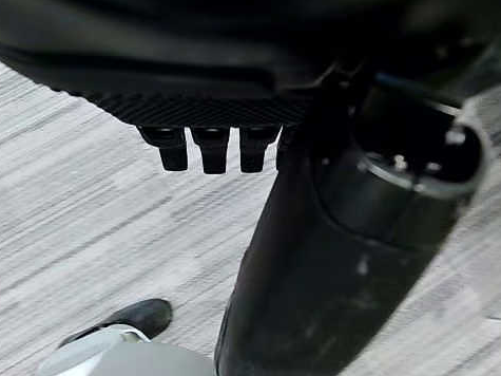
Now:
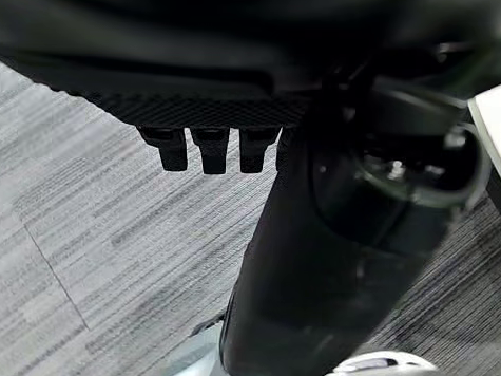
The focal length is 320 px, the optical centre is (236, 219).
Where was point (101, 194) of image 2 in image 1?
hidden
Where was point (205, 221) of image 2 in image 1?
hidden
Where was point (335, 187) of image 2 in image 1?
on the gripper
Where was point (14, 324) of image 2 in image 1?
[104, 189]
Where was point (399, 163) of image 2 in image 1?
on the gripper
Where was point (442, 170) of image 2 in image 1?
on the gripper
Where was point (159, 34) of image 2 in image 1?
on the gripper
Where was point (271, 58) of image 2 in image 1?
on the gripper
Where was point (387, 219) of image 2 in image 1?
on the gripper
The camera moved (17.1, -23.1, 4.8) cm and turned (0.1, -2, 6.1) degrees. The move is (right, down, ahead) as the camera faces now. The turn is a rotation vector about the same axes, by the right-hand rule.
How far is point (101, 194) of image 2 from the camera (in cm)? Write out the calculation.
Same point in image 1: hidden, so can't triangulate
Depth by eye ≈ 65.2 cm
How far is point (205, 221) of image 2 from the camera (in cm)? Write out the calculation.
Same point in image 1: hidden, so can't triangulate
Depth by eye ≈ 62.7 cm
